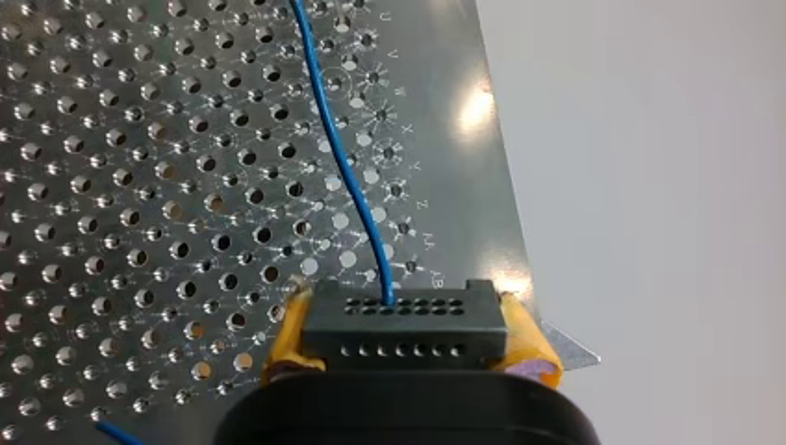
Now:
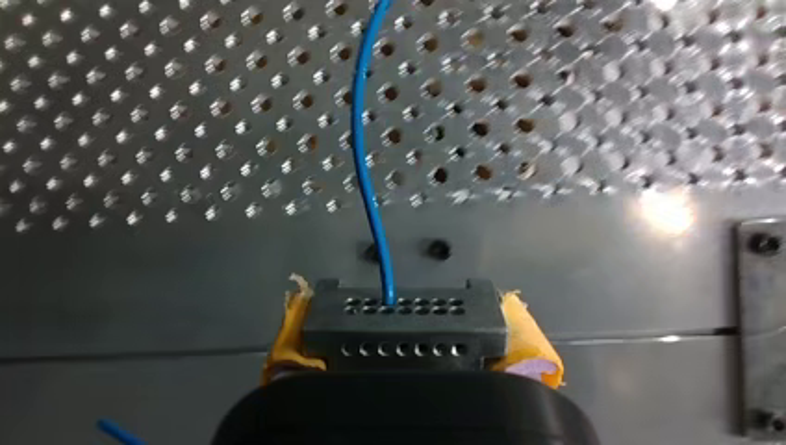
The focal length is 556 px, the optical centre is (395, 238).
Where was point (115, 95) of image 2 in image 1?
out of view
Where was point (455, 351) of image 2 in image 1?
moved
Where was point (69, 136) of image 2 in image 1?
out of view
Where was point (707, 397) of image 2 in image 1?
out of view
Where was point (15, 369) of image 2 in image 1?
out of view
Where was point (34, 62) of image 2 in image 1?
out of view
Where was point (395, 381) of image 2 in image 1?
on the gripper
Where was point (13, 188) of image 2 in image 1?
out of view
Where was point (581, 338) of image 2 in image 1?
out of view
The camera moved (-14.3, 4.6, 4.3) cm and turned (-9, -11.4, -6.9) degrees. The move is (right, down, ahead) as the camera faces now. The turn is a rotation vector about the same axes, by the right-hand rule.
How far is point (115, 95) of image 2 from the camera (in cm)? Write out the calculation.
Match in image 1: out of view, so can't triangulate
Depth by eye ≈ 27.1 cm
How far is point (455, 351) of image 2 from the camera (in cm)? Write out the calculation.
Match in image 1: it moved, so can't triangulate
Depth by eye ≈ 11.6 cm
